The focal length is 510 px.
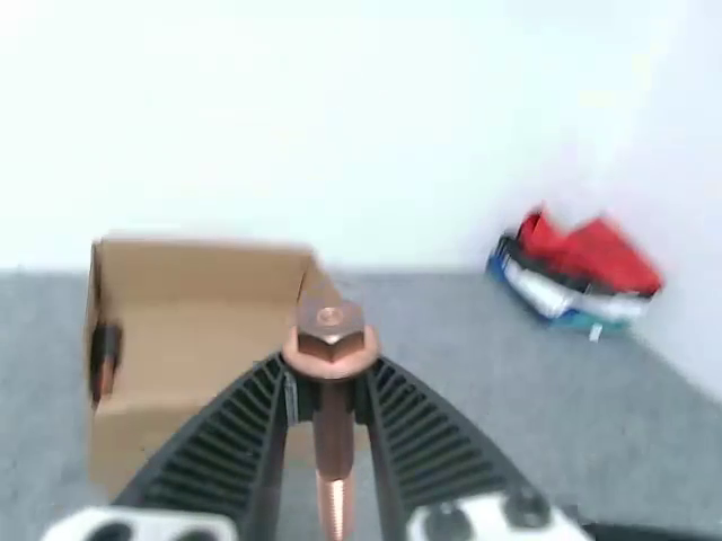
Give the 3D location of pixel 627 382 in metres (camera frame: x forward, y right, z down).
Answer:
(0.596, 0.313, 0.131)

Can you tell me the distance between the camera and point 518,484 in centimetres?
7.9

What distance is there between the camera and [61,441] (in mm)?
322

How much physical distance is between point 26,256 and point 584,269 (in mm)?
641

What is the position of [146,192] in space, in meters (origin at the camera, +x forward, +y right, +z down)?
(0.471, -0.196, -0.072)

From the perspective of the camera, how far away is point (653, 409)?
1.845 ft

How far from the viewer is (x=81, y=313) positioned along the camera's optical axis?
1.397 ft

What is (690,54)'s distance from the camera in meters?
0.648

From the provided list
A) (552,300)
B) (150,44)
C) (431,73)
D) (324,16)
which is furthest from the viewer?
(552,300)

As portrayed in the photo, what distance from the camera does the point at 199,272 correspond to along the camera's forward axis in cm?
45.7

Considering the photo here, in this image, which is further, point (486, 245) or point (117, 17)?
point (486, 245)

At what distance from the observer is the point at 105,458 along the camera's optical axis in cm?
28.4

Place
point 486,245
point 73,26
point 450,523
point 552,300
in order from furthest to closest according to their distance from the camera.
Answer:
point 486,245 → point 552,300 → point 73,26 → point 450,523

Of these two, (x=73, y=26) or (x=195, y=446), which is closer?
(x=195, y=446)

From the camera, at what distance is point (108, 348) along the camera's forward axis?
1.223ft

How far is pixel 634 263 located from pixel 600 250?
1.84 inches

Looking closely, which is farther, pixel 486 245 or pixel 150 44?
pixel 486 245

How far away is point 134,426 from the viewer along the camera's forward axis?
280 mm

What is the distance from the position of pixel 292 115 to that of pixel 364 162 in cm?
10.3

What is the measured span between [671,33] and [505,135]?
26.8 cm

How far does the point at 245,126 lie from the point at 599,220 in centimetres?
54.5

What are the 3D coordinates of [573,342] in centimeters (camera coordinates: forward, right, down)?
(64.5, 27.0, 9.1)

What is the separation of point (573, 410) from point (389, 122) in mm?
357
